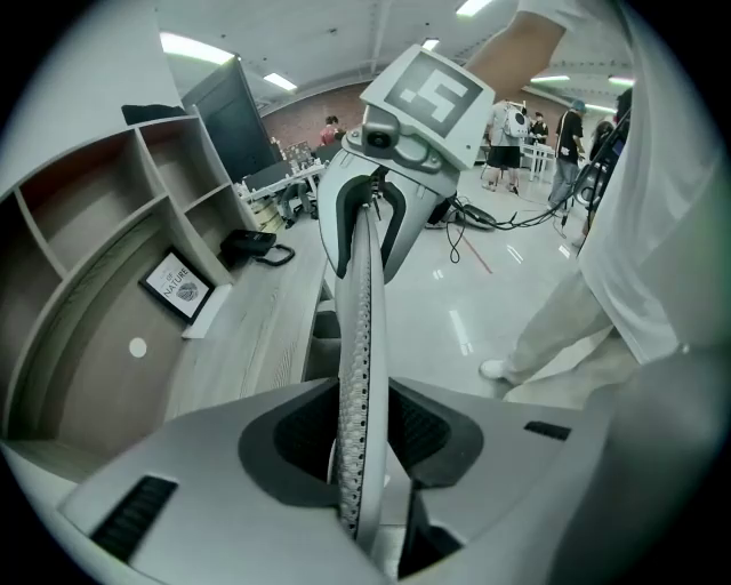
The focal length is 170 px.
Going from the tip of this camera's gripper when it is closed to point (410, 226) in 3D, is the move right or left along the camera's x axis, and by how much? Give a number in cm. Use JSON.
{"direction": "right", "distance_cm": 3.2}

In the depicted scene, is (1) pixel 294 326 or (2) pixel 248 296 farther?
(2) pixel 248 296

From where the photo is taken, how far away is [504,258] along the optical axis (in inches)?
50.04

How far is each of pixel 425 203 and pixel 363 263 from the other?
0.07m

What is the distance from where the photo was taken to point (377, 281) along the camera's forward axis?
4.95 inches

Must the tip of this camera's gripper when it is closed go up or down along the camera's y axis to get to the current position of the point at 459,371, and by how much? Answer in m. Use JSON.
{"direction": "down", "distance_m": 0.394}

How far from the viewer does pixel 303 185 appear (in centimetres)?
253.2

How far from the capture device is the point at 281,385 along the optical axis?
25.2cm

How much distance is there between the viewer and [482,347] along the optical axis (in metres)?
0.86

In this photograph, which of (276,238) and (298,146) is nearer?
(276,238)

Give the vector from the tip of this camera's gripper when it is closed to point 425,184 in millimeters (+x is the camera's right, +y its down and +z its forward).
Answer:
(44, -142, 16)

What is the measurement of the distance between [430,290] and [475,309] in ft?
1.15

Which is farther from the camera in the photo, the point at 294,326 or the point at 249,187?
the point at 249,187

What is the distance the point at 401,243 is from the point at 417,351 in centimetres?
95.1

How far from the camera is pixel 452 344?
36.52 inches

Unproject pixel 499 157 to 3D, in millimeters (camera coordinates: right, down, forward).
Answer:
(2358, -2307, 2044)

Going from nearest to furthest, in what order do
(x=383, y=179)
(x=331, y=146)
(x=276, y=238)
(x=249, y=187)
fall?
(x=383, y=179), (x=276, y=238), (x=331, y=146), (x=249, y=187)

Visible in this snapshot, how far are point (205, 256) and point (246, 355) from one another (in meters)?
0.36

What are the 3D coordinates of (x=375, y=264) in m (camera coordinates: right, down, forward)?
(0.009, -0.020, 0.133)

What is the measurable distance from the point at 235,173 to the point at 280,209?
2.28 metres

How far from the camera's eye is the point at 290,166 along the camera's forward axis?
2.02m

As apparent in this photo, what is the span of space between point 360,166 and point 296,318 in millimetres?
308

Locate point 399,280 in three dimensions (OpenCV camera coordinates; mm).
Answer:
(291, -79, 1370)

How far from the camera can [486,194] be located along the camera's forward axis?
219.1cm

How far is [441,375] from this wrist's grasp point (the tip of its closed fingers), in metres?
0.93

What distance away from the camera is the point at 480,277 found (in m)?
1.21

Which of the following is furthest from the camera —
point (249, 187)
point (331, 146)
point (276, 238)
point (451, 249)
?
point (249, 187)
